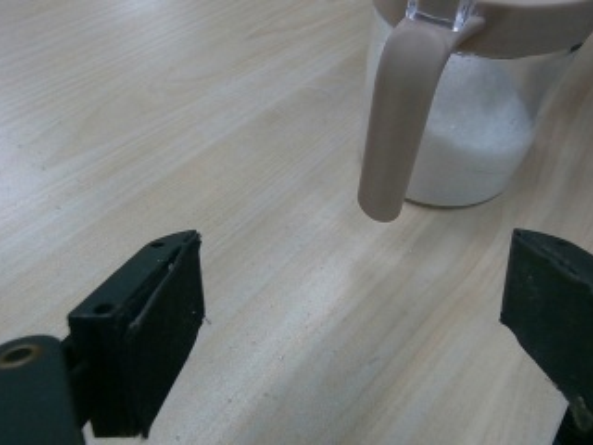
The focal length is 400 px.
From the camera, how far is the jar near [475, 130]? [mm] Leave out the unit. 151
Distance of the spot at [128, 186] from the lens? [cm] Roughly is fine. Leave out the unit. 20
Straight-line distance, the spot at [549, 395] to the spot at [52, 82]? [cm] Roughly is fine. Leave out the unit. 31
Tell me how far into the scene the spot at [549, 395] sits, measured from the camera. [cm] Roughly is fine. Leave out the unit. 13
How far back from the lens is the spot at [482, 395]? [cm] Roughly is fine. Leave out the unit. 13
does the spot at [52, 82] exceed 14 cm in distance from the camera Yep.
